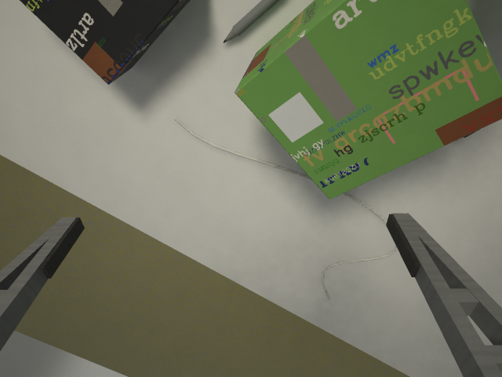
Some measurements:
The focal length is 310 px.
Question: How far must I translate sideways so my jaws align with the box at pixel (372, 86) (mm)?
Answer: right by 66 mm

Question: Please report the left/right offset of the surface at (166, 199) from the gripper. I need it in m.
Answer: left by 0.09 m

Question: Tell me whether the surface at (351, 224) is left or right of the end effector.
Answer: right

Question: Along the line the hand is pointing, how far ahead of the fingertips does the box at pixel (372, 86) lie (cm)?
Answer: 8 cm

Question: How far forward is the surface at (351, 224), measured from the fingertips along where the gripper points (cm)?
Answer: 17 cm

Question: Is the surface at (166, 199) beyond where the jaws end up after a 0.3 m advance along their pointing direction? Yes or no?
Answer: no

